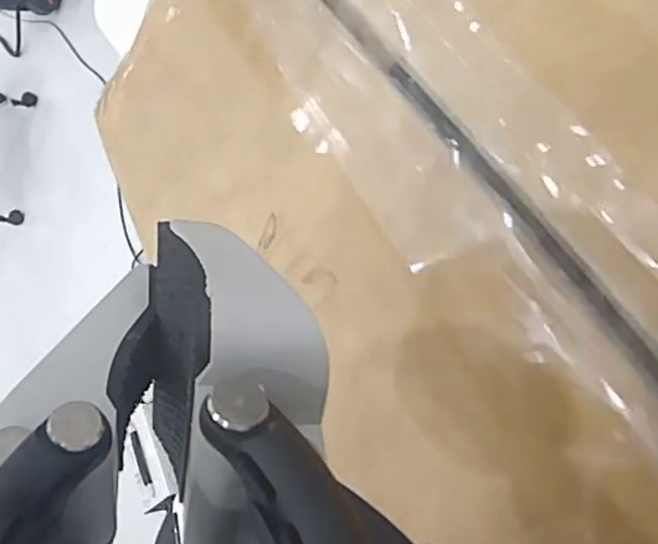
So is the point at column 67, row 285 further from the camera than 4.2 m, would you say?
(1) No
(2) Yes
(1) No
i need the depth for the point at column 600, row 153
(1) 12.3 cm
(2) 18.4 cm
(1) 12.3 cm
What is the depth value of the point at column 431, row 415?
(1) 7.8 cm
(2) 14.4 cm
(2) 14.4 cm
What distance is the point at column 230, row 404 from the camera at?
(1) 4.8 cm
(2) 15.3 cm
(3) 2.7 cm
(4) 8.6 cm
(4) 8.6 cm
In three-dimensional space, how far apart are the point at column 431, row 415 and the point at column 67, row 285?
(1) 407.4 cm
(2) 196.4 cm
(2) 196.4 cm
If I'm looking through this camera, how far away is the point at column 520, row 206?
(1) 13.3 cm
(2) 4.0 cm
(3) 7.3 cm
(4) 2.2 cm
(1) 13.3 cm
